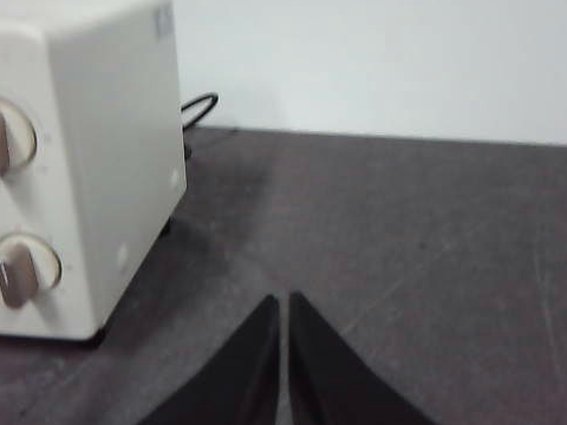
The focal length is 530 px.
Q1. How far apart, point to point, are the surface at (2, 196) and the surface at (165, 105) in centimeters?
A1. 17.0 cm

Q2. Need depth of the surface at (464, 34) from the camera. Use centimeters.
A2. 65.2 cm

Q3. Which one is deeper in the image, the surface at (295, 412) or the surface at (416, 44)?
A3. The surface at (416, 44)

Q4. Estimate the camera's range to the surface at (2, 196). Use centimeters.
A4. 27.6 cm

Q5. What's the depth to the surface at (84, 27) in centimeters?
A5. 27.2 cm

